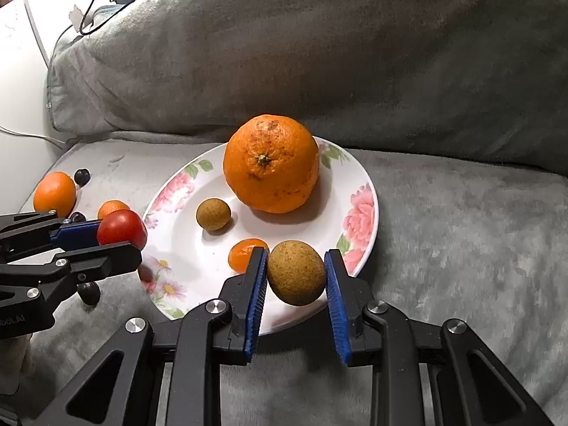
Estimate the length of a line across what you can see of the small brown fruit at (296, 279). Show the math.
Real span ≈ 2.9 cm
Edges: (292, 240), (300, 306)
Span in the image = √((300 - 292)² + (306 - 240)²) = 66 px
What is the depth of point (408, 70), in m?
0.184
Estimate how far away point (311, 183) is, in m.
0.187
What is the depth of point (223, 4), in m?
0.181
